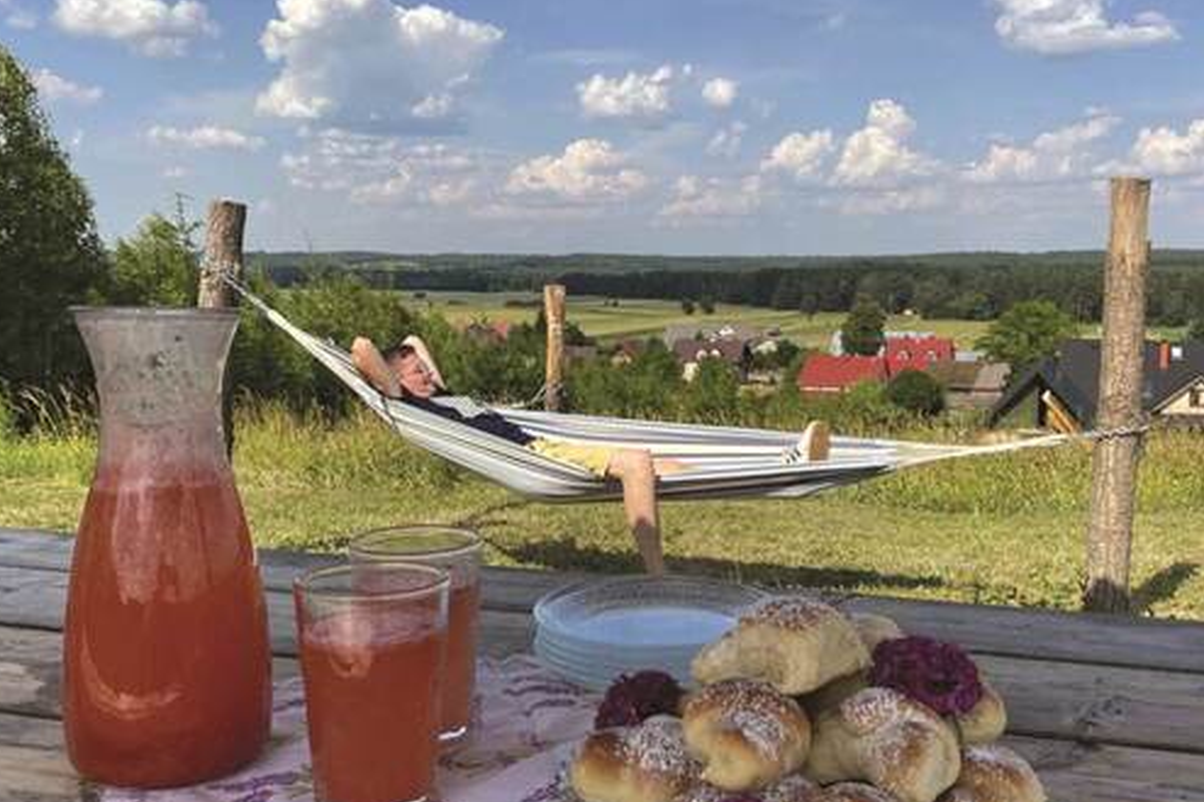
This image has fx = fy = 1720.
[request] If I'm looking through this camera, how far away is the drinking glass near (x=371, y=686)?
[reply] The estimated depth of the drinking glass near (x=371, y=686) from the camera is 0.940 meters.
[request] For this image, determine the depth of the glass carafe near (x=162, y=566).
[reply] The distance between the lens and the glass carafe near (x=162, y=566) is 0.981 meters.
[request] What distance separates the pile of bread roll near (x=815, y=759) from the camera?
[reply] The pile of bread roll near (x=815, y=759) has a depth from the camera of 0.906 meters.
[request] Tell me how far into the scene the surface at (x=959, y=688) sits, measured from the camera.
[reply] Measured from the camera, the surface at (x=959, y=688) is 0.915 meters away.
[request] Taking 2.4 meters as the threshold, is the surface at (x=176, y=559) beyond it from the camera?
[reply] No.
